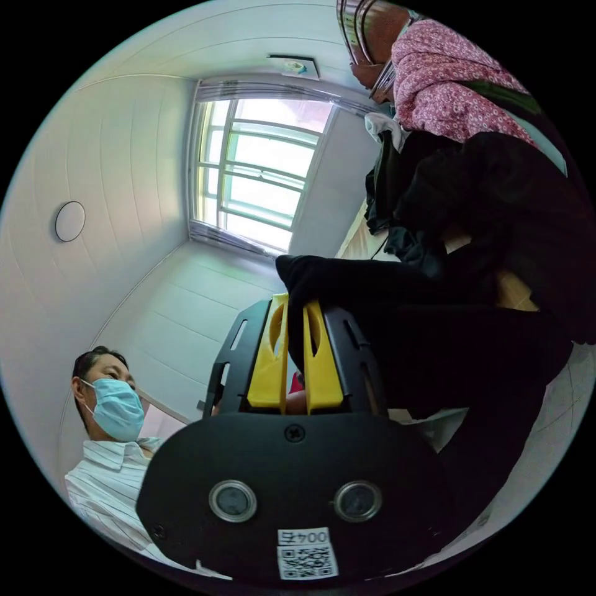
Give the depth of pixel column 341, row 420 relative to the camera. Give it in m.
0.048 meters.
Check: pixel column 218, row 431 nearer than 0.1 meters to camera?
Yep.
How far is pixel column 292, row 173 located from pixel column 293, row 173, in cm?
3.1 centimeters.
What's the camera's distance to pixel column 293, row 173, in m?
2.452 meters.
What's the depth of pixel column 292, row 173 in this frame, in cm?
245.3 centimeters.
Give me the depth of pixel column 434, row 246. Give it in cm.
60.7 centimeters.
